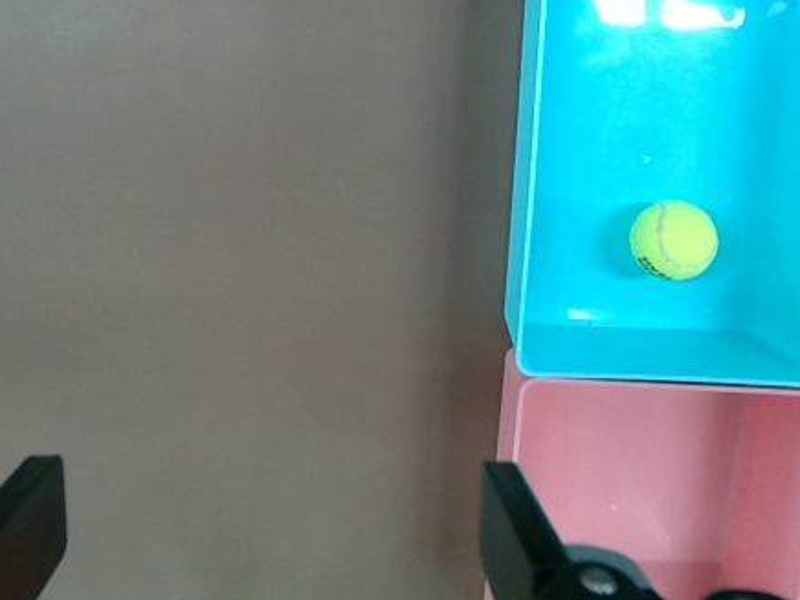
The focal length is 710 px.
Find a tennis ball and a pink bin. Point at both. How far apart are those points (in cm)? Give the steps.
Tennis ball: at (672, 243), depth ≈ 57.5 cm
Pink bin: at (650, 485), depth ≈ 67.0 cm
Gap across the image ≈ 23.5 cm
Depth gap = 67.0 - 57.5 = 9.5 cm
Straight-line distance = √(gap across the image² + depth gap²) = √(23.5² + 9.5²) = 25.3 cm
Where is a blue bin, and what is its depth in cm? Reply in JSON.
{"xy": [523, 162], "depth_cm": 58.0}
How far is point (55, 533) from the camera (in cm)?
14.6
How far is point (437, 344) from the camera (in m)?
0.661
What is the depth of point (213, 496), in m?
0.697
